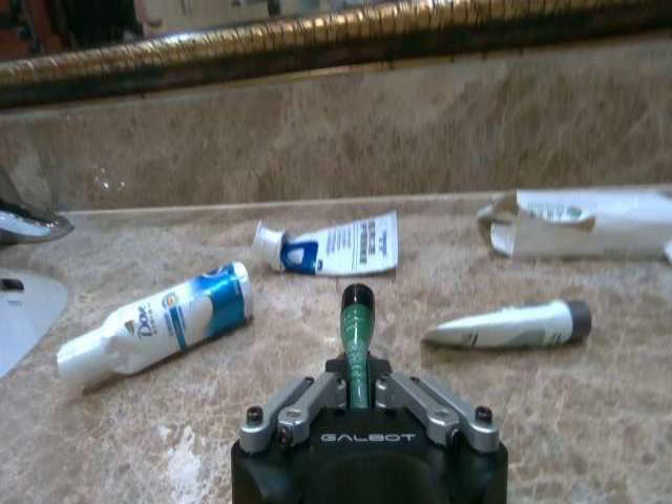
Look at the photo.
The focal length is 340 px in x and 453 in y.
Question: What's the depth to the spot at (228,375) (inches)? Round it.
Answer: 10 inches

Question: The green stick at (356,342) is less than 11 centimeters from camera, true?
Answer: Nope

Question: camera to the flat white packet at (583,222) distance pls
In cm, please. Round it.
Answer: 31 centimeters

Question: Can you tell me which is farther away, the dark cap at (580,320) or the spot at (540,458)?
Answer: The dark cap at (580,320)

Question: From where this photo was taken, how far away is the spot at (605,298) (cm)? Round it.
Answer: 27 centimeters

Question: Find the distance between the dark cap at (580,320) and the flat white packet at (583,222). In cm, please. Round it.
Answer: 11 centimeters

